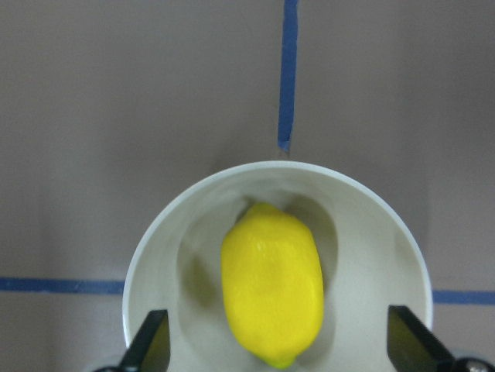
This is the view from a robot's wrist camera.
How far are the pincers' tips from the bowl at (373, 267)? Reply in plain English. The distance separating the bowl from the fingertips is 7.7 cm.
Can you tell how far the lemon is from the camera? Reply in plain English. Seen from the camera, the lemon lies at a depth of 18.6 cm.
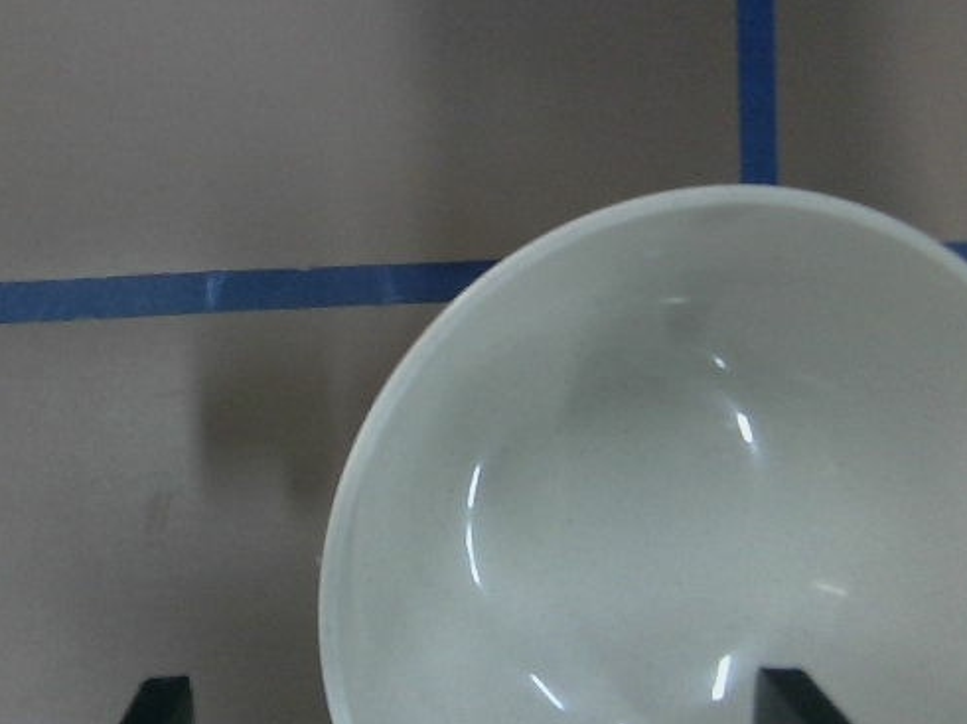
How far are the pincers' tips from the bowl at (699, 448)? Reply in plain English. The distance separating the bowl from the fingertips is 10.3 cm.
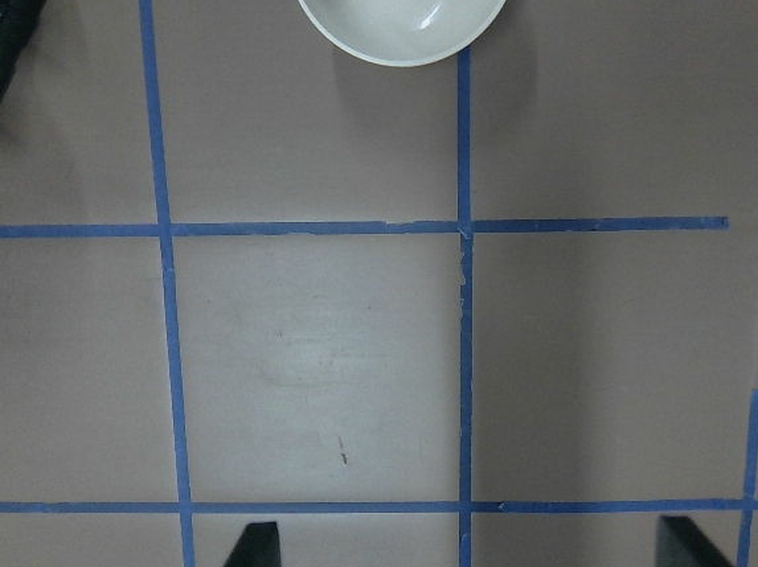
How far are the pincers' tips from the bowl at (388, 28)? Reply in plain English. The distance separating the bowl at (388, 28) from the fingertips is 40.5 cm.
